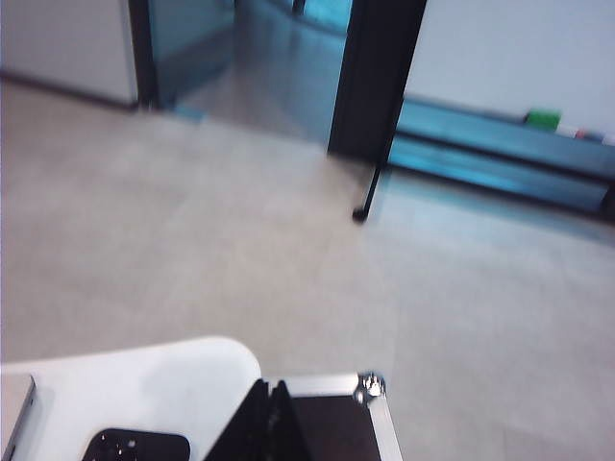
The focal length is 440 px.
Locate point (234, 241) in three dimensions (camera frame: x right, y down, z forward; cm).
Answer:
(-29.0, 4.6, 161.8)

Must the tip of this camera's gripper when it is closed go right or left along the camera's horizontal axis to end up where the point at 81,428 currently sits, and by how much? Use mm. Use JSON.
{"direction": "left", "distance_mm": 185}

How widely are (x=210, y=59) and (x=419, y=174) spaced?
162.0cm

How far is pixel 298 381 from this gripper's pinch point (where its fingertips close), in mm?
560

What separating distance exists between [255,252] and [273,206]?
0.304m

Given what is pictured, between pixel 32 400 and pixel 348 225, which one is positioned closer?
pixel 32 400

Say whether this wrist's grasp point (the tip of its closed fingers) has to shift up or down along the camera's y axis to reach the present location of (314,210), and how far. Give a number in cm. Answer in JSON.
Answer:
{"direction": "up", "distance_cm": 11.4}

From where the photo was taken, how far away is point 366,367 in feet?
4.114

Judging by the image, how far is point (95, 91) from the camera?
2339 mm

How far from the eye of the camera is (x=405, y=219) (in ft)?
6.148

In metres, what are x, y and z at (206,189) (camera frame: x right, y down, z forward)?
(-0.456, -0.168, 1.862)

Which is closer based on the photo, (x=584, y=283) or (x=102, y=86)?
(x=584, y=283)

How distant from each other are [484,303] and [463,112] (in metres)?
0.737

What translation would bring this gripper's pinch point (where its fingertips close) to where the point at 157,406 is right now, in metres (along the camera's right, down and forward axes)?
(-0.130, 0.121, 0.295)

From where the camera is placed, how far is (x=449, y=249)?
68.68 inches

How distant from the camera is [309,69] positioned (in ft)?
10.636

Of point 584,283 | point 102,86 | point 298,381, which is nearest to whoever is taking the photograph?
point 298,381

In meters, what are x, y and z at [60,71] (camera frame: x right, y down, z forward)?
(-1.338, -0.834, 2.320)

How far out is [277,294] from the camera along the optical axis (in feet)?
4.717

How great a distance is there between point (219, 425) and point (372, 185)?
1567 mm

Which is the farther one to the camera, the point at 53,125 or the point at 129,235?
the point at 53,125

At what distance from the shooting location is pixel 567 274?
5.617 feet

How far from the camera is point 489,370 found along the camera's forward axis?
1.301 meters

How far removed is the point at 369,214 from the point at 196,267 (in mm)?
766

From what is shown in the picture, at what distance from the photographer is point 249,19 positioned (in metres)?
4.107

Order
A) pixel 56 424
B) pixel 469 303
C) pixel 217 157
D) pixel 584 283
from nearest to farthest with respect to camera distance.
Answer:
pixel 56 424 → pixel 469 303 → pixel 584 283 → pixel 217 157

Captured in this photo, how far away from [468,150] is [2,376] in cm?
179.9
